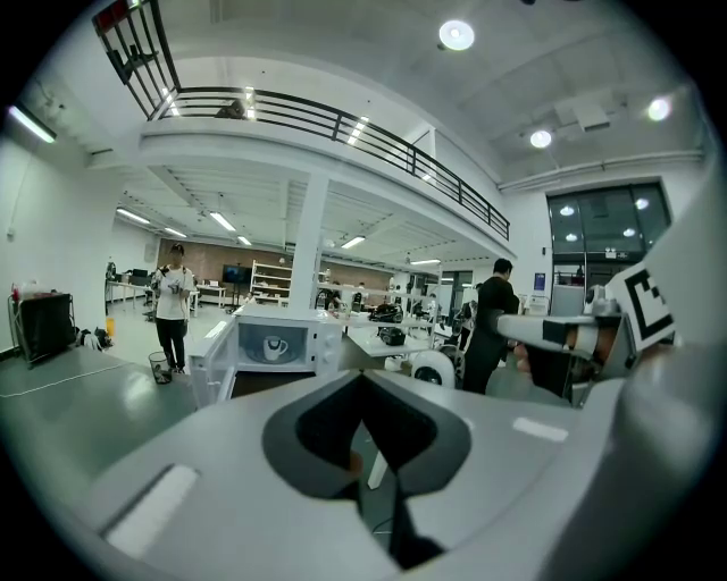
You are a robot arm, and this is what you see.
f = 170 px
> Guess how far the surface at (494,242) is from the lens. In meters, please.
3.18
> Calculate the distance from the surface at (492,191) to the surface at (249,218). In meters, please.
6.38
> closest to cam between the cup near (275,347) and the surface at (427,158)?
cup near (275,347)
